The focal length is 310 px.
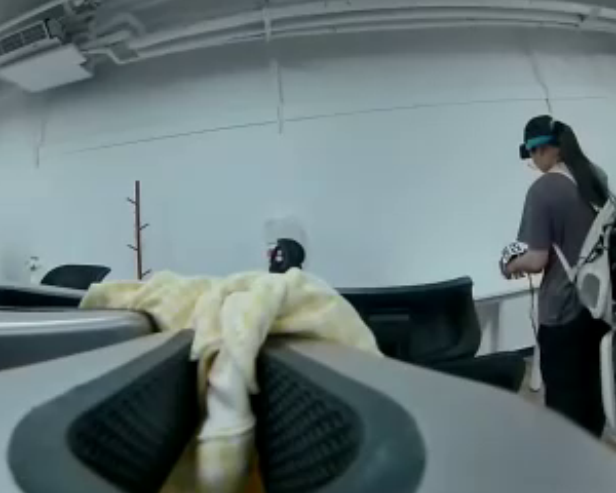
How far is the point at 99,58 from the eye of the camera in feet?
6.80

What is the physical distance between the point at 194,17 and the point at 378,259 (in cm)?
250.6

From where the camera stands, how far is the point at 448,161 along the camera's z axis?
93.40 inches

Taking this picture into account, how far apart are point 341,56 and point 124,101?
2.02m

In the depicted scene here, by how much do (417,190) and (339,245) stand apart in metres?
0.73

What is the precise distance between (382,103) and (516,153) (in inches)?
46.95

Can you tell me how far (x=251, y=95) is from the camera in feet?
7.56

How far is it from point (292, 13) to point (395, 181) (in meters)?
1.45

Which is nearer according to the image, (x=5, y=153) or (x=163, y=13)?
(x=163, y=13)

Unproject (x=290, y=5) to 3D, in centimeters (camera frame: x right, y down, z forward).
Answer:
(-4.1, -160.8, 170.4)

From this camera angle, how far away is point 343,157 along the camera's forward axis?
235.4cm

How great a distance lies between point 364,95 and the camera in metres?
2.33

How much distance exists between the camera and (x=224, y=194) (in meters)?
2.34

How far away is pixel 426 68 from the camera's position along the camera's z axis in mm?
2331

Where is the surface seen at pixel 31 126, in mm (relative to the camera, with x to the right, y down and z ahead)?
(-2894, -1155, 2268)

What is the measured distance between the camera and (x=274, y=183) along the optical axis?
2348 mm

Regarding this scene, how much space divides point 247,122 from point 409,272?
1.72m

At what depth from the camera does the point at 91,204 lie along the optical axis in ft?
7.62

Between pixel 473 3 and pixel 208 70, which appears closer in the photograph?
pixel 473 3

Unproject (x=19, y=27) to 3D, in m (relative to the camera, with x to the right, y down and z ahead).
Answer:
(-2.305, -1.704, 1.391)
